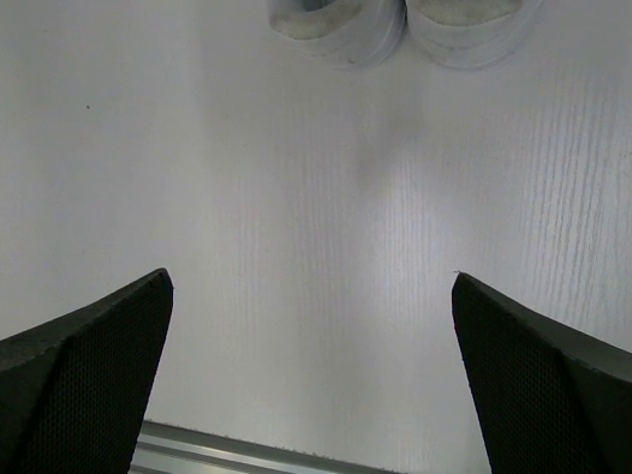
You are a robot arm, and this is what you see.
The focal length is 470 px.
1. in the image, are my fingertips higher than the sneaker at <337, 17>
no
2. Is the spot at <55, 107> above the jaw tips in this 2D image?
yes
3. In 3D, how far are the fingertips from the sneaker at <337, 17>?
approximately 12.9 centimeters
